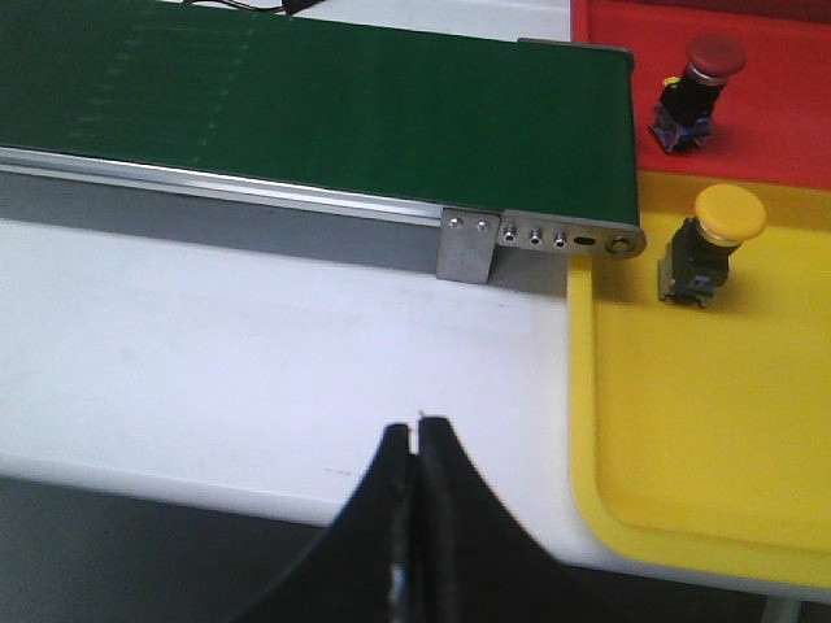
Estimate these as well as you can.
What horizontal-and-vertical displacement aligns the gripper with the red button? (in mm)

Right by 193 mm, up by 71 mm.

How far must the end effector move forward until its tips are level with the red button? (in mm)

350 mm.

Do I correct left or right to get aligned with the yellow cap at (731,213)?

Right.

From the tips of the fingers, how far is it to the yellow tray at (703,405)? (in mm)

299 mm.

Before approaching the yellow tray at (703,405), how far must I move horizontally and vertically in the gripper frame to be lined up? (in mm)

Right by 161 mm, down by 115 mm.

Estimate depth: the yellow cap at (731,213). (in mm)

346 mm.

